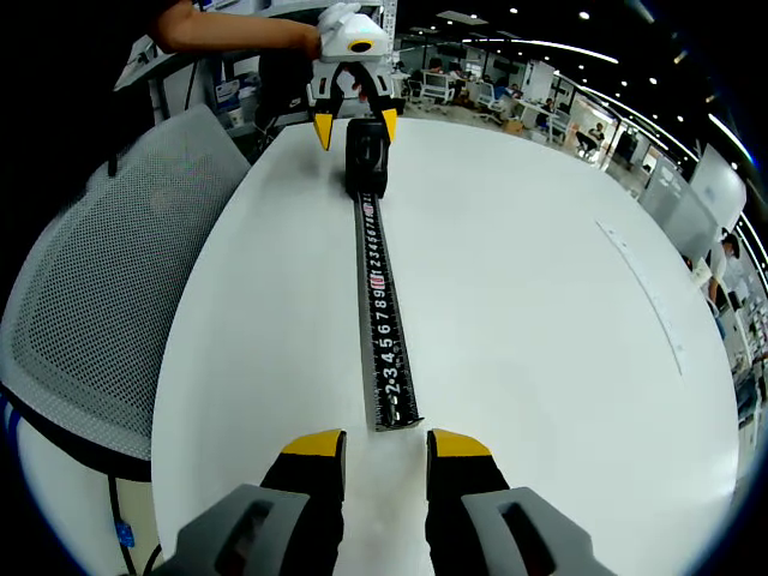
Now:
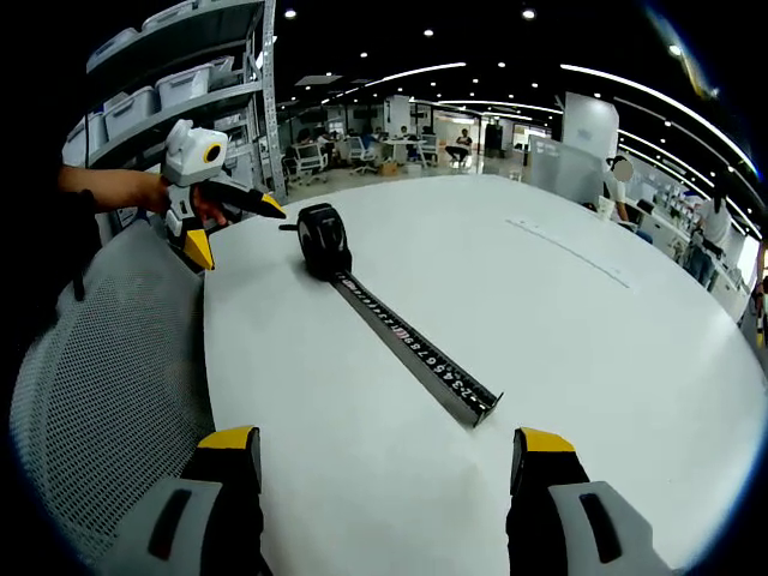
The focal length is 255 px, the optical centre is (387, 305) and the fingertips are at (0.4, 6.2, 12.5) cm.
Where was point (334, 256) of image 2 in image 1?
[367, 175]
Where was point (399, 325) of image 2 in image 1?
[382, 272]
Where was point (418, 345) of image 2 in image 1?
[384, 303]
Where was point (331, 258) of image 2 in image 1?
[364, 177]
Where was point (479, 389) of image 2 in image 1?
[408, 394]
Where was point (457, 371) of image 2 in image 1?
[402, 357]
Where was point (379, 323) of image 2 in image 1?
[364, 261]
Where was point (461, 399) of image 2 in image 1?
[379, 393]
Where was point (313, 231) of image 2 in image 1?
[351, 142]
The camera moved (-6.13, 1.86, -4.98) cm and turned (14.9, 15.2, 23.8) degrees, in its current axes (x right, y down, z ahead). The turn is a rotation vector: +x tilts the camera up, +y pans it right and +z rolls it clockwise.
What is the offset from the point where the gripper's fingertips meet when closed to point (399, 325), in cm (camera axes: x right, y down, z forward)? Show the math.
Same point in image 1: (382, 272)
Lens distortion: small
Without the rotation = (382, 272) rotated by (-14.9, -15.2, -23.8) degrees = (314, 357)
Parallax in x = 314 - 399 = -85 px
Pixels from centre = 314 - 387 = -73 px
Depth = (focal length * move right - pixels from centre * move ahead) / parallax = (255 * (-6.13) - (-73) * (-4.98)) / (-85) = (-1563.15 - 363.54) / (-85) = -1926.69 / (-85) = 22.7 cm
Right of the camera = (x - centre x) * depth / focal length = (399 - 387) * 22.7 / 255 = 1.1 cm
Down from the camera = (y - centre y) * depth / focal length = (325 - 305) * 22.7 / 255 = 1.8 cm
From the fingertips = (right, down, depth) - fingertips = (1.1, 1.8, 22.7) - (0.4, 6.2, 12.5) = (0.7, -4.4, 10.2) cm
Between the fingers? no
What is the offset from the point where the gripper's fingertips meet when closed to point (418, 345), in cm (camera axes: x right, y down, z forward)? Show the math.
Same point in image 1: (384, 303)
Lens distortion: small
Without the rotation = (384, 303) rotated by (-14.9, -15.2, -23.8) degrees = (329, 387)
Parallax in x = 329 - 418 = -89 px
Pixels from centre = 329 - 387 = -58 px
Depth = (focal length * move right - pixels from centre * move ahead) / parallax = (255 * (-6.13) - (-58) * (-4.98)) / (-89) = (-1563.15 - 288.84) / (-89) = -1851.99 / (-89) = 20.8 cm
Right of the camera = (x - centre x) * depth / focal length = (418 - 387) * 20.8 / 255 = 2.5 cm
Down from the camera = (y - centre y) * depth / focal length = (345 - 305) * 20.8 / 255 = 3.3 cm
From the fingertips = (right, down, depth) - fingertips = (2.5, 3.3, 20.8) - (0.4, 6.2, 12.5) = (2.1, -2.9, 8.3) cm
Between the fingers? no
